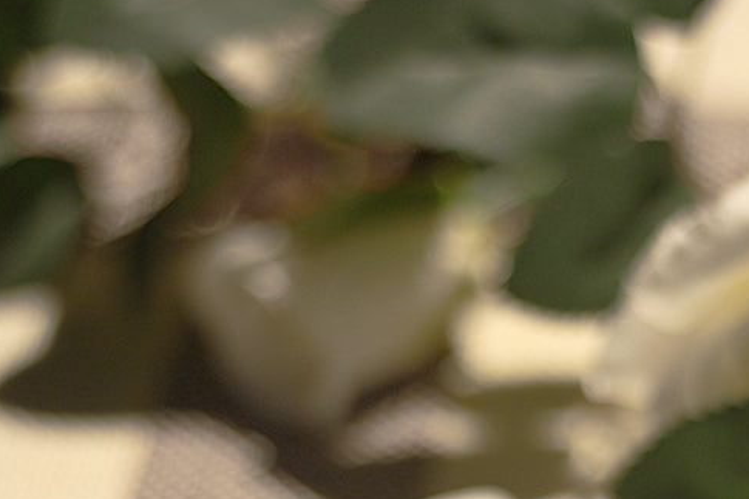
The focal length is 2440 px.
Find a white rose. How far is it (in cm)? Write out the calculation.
Position in the image: (332, 303)
Edge pixels: (206, 340), (496, 257)
Span in the image = sqrt((496 - 206)^2 + (340 - 257)^2) = 302 px
Physical span ≈ 4.1 cm
Distance = focal length * physical span / span in the image = 2440 * 4.1 / 302 = 33.1 cm
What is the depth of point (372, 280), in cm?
33.0
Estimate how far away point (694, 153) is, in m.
0.35
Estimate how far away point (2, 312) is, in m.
0.35
